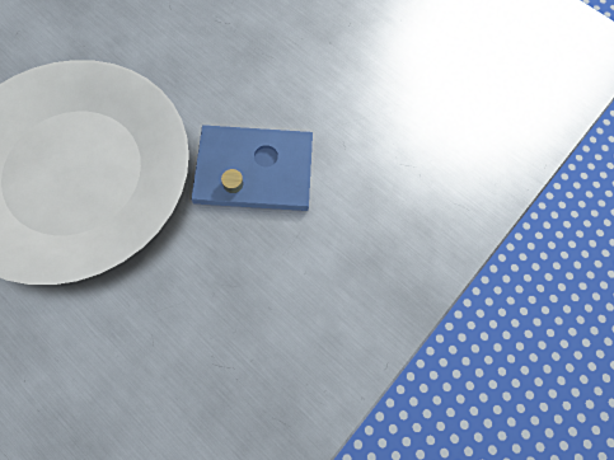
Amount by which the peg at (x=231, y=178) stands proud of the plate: 0.01 m
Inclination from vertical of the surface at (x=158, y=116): 69 deg
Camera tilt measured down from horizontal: 72 deg
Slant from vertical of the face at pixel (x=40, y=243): 69 deg
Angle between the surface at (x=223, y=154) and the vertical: 90 deg
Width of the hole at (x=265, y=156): 0.02 m
